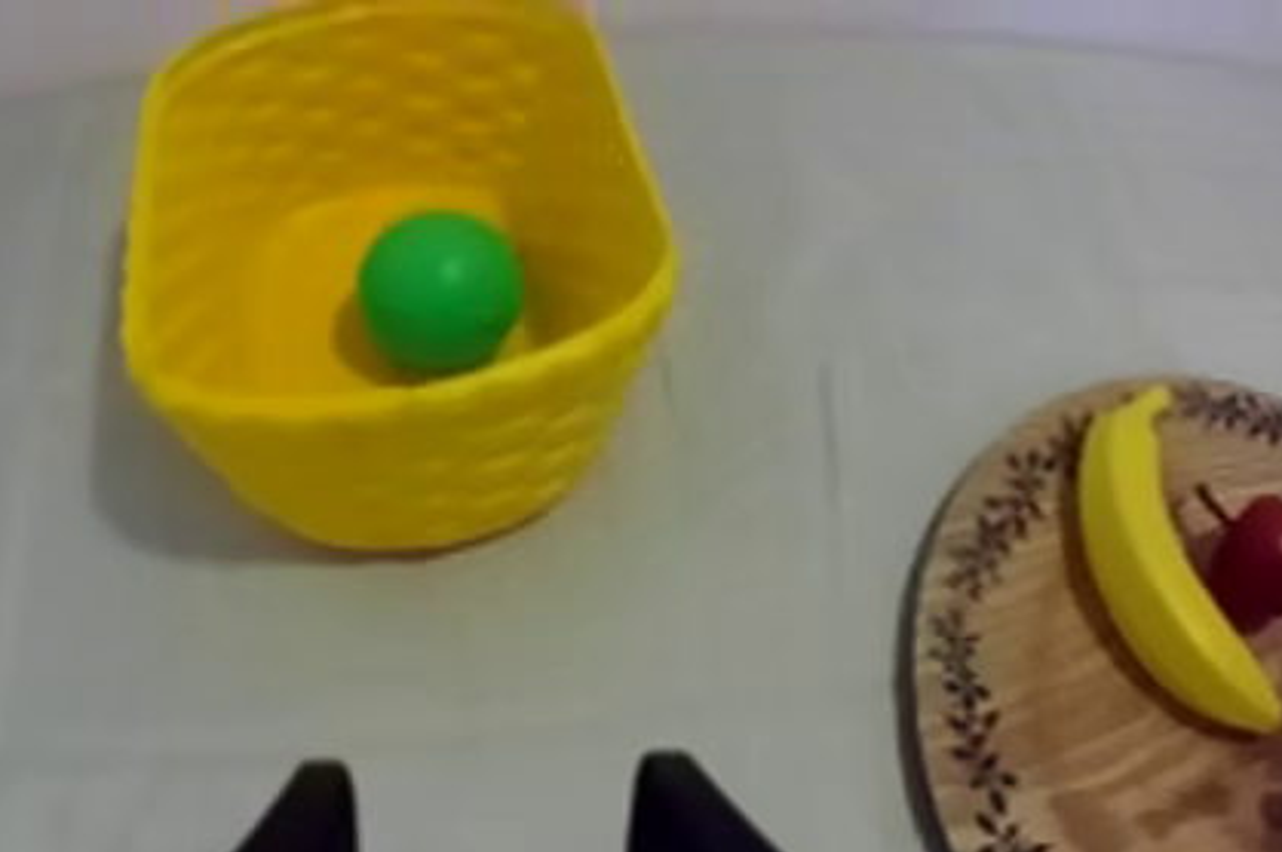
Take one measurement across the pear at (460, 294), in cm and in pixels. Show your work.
Actual span: about 6.6 cm
Edge pixels: (360, 294), (522, 294)
Span in pixels = 522 - 360 = 162 px
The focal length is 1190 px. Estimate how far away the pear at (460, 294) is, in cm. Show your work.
Distance from the camera = focal length * actual span / span in pixels = 1190 * 6.6 / 162 = 48.5 cm
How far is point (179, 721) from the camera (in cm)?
45.3
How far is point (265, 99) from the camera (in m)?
0.492
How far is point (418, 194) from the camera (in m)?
0.550
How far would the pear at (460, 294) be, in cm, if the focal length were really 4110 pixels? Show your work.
Distance from the camera = focal length * actual span / span in pixels = 4110 * 6.6 / 162 = 167.4 cm
